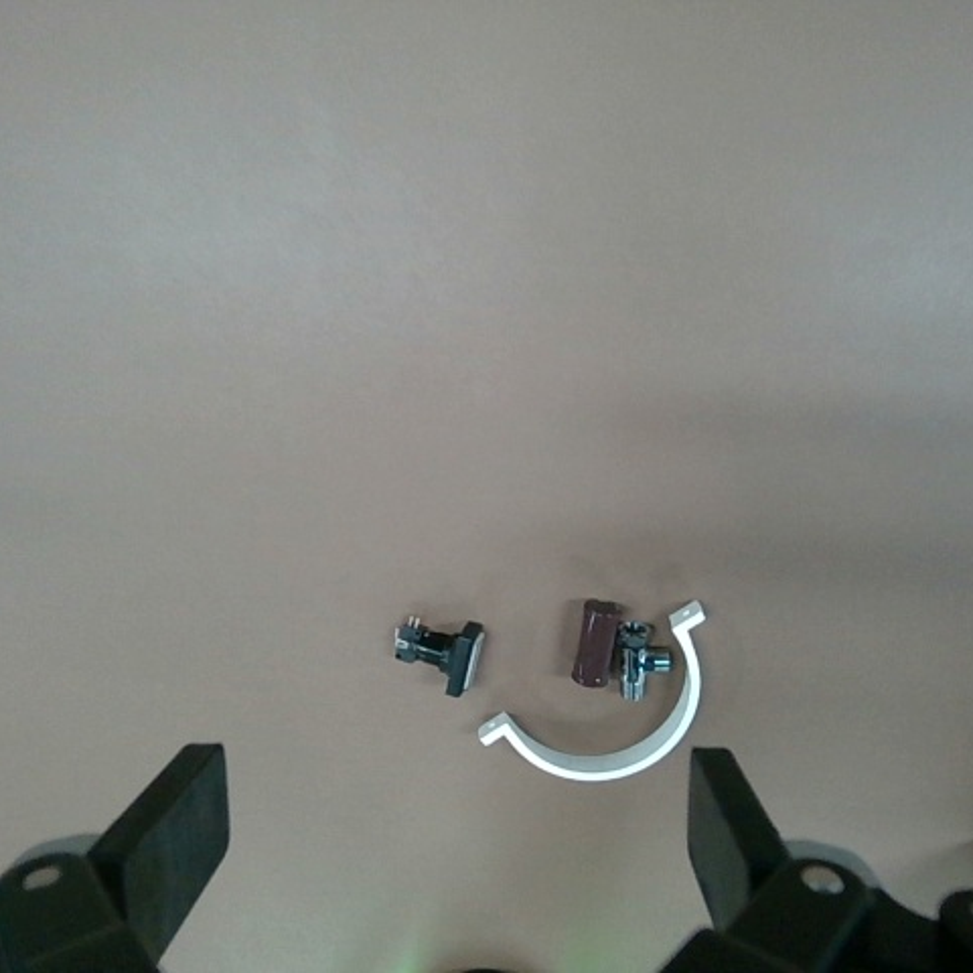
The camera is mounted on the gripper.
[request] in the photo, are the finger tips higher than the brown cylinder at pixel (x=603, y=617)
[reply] no
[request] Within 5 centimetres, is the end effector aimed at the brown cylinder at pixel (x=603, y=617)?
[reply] no
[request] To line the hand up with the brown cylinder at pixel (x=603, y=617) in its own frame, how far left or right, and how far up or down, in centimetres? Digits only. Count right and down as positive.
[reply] 8.0, 6.5
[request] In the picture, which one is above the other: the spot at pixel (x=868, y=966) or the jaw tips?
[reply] the jaw tips
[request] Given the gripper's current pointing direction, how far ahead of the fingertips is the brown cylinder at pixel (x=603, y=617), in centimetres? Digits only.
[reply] 41.4
